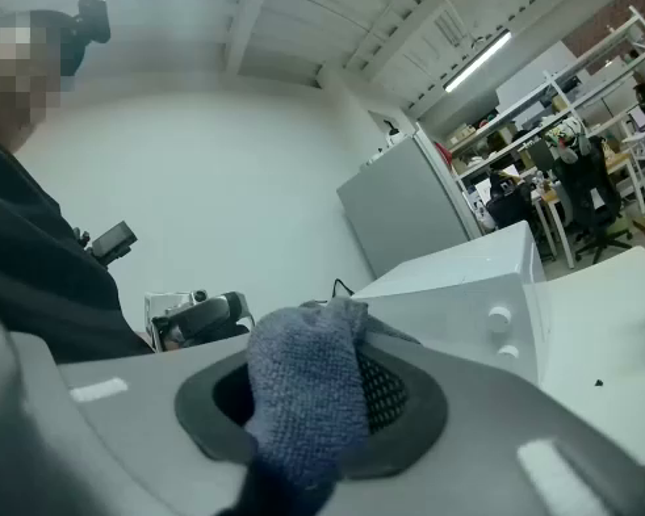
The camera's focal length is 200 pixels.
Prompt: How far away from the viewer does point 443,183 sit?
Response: Point 443,183 sits about 72 cm away.

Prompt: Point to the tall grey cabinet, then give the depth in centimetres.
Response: 407,217, 88 cm

